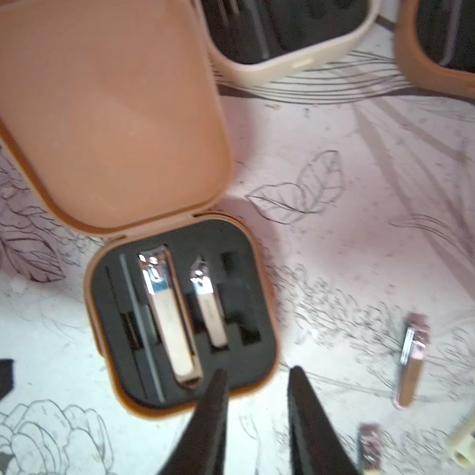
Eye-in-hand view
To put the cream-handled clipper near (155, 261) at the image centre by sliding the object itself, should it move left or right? Right.
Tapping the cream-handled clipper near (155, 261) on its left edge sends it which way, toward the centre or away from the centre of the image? Toward the centre.
